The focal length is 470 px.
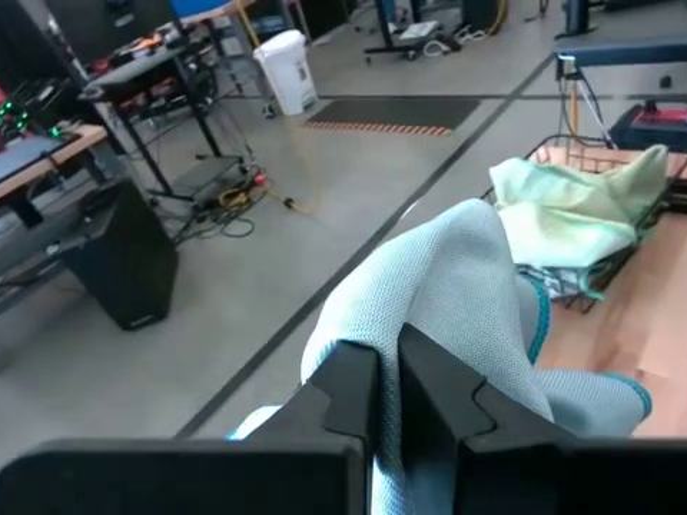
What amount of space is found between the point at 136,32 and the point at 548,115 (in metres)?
2.573

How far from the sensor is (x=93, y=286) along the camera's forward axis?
2.201 metres

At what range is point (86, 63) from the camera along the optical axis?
2.729 m

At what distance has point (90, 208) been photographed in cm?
233.3

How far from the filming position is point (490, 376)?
108mm

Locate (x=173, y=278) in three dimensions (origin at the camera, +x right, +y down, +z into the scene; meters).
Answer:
(-0.977, 0.120, 2.660)

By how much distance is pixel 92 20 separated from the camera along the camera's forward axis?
2.636m

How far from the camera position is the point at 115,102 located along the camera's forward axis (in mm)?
2883

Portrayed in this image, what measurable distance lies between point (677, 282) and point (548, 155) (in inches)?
15.65

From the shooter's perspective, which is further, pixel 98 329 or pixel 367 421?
pixel 98 329

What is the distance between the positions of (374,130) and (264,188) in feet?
3.017

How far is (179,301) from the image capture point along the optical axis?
250.6 cm

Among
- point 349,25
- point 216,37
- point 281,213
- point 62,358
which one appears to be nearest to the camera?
point 62,358

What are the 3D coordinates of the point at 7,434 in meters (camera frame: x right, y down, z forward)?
(-1.552, 0.818, 2.102)

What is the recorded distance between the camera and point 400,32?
4.723 metres

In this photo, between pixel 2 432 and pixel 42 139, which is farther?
pixel 42 139

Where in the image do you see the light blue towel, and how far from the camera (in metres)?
(452, 286), 0.117 metres

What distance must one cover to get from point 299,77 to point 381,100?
0.775 metres
